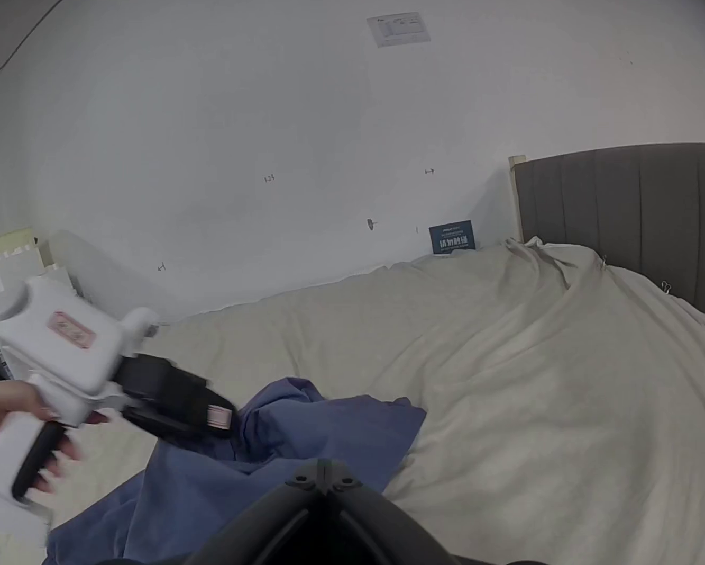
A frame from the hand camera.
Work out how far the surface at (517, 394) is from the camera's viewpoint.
Roughly 12.5 inches.
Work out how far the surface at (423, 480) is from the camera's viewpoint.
Roughly 9.6 inches.
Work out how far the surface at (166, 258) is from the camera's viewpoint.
Roughly 48.3 inches.
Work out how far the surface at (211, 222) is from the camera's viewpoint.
Roughly 46.7 inches.
